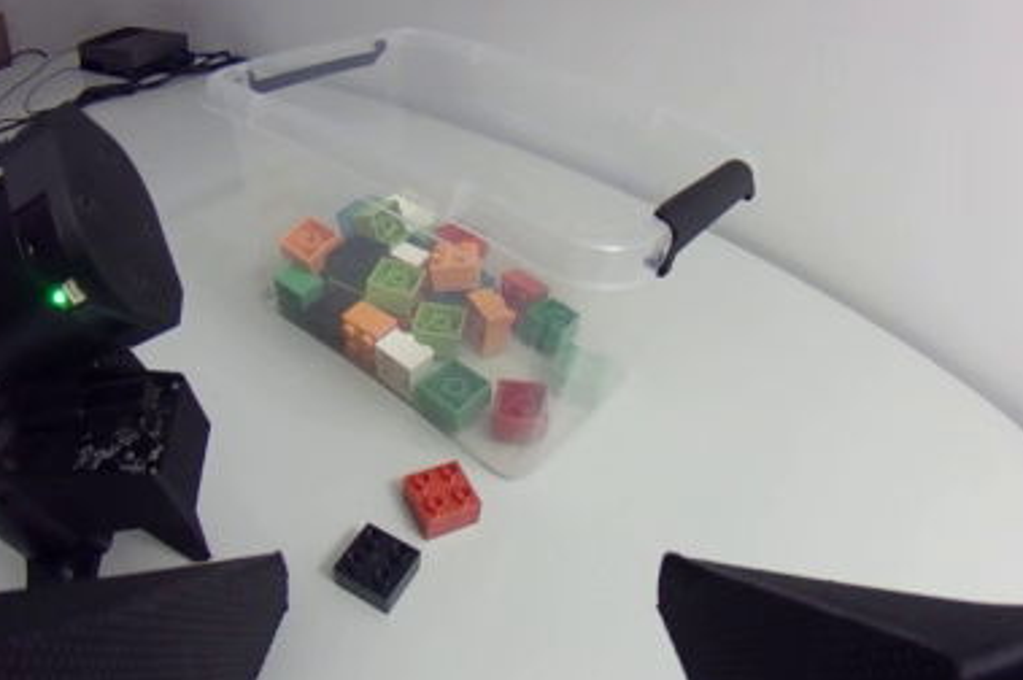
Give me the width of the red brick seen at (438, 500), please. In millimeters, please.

37 mm

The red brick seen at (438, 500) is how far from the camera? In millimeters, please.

315 mm

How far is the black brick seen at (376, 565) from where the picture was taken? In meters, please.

0.29 m

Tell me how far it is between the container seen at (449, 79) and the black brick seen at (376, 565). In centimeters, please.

34 cm

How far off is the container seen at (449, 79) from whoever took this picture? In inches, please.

16 in

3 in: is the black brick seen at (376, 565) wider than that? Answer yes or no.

No

